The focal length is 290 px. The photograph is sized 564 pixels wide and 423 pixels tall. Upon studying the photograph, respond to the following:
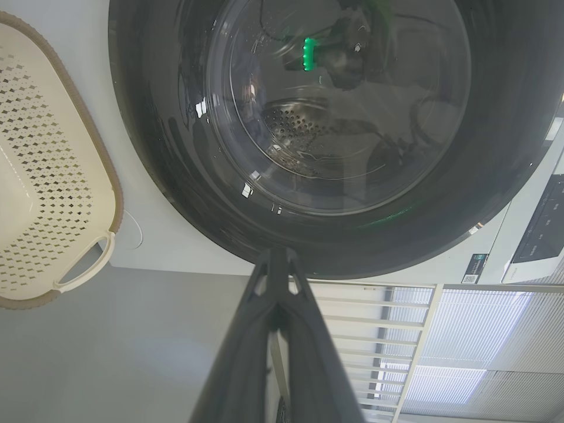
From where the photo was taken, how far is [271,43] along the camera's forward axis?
0.989ft

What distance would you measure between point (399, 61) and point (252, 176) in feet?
0.701

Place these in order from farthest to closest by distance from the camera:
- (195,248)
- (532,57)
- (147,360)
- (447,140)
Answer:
(147,360) → (195,248) → (447,140) → (532,57)

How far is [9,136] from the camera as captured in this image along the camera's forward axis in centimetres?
37.7

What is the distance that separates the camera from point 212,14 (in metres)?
0.272

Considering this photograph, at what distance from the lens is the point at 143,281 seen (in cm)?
65.1

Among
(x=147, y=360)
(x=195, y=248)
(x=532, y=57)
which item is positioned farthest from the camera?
(x=147, y=360)

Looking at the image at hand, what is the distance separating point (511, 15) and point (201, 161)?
0.333 meters

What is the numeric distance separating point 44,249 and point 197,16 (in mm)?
362

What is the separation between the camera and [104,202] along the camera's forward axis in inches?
16.77

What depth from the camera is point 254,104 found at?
0.339m

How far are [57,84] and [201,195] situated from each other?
0.706 feet

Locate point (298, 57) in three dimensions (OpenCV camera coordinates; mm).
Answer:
(18, -167, 304)

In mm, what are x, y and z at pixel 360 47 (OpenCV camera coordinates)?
(82, -170, 288)

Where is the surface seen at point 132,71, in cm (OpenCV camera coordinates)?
(-15.5, -14.5, 29.1)

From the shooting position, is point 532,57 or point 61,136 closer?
point 532,57

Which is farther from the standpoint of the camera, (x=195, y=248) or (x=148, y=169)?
(x=195, y=248)

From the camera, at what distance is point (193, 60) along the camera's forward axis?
0.292 metres

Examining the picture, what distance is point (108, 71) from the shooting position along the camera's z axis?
0.331 metres

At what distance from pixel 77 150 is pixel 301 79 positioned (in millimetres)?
318

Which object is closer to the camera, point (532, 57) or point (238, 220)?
point (532, 57)

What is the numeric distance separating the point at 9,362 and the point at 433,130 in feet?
1.998

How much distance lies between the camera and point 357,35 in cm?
28.4
